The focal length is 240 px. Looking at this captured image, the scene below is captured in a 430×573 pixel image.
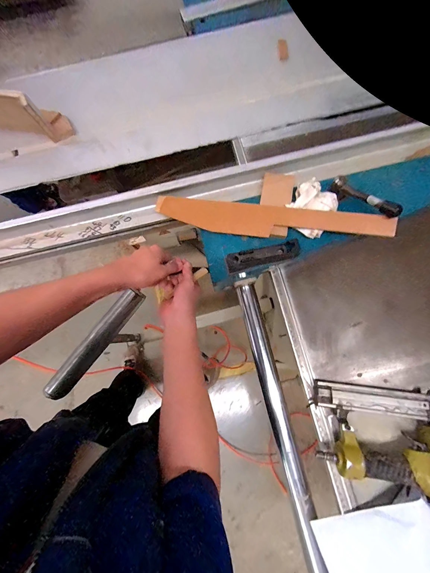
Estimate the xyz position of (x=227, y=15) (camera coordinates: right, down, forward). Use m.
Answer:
(0.038, -0.820, 0.713)

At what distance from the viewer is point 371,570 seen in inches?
15.61

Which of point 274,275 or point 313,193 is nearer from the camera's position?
point 313,193

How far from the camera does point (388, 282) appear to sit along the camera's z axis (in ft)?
1.613

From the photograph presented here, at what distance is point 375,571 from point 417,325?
42.6 centimetres

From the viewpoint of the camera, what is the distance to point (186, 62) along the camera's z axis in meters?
0.660

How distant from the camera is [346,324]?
19.02 inches

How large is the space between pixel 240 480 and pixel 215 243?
128.6 centimetres

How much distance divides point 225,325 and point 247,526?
965 millimetres

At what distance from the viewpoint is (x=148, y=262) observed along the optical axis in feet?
1.320

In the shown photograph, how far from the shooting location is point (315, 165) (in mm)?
505

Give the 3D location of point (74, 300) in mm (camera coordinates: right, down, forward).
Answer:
(-200, 20, 336)

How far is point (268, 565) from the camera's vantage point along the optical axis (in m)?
1.078

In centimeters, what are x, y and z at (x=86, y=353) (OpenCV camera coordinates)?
(-28.4, 14.9, 52.2)

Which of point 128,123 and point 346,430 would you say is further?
point 128,123

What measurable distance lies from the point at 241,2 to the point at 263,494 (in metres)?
1.961

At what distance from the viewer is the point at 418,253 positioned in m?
0.476

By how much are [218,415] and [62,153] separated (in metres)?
1.263

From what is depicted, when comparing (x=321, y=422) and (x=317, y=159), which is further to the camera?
(x=317, y=159)

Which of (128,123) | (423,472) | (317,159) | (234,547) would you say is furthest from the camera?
(234,547)

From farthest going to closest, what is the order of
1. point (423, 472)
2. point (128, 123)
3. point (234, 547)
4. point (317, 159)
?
point (234, 547), point (128, 123), point (317, 159), point (423, 472)

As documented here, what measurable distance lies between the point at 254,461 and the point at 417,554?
95.0 centimetres

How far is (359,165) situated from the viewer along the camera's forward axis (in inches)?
19.82
